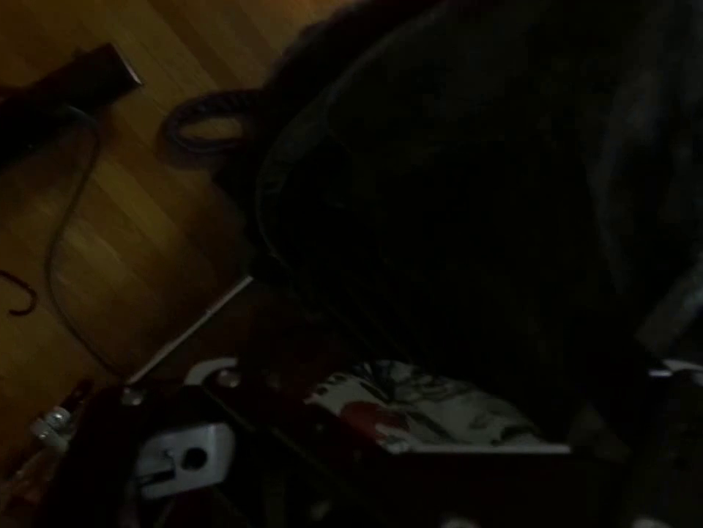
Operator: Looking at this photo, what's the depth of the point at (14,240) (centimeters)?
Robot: I'd say 88 cm.
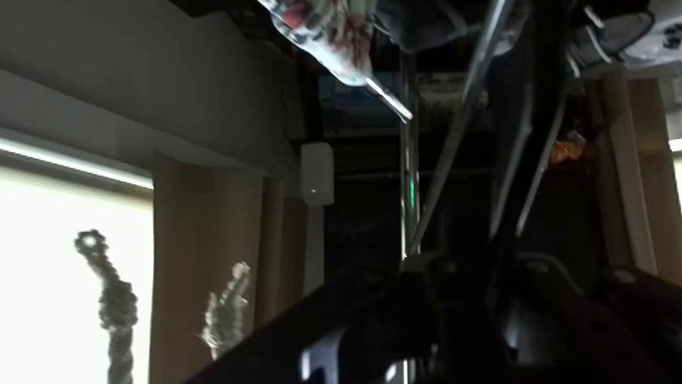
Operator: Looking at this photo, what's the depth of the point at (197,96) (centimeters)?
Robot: I'd say 171 cm.
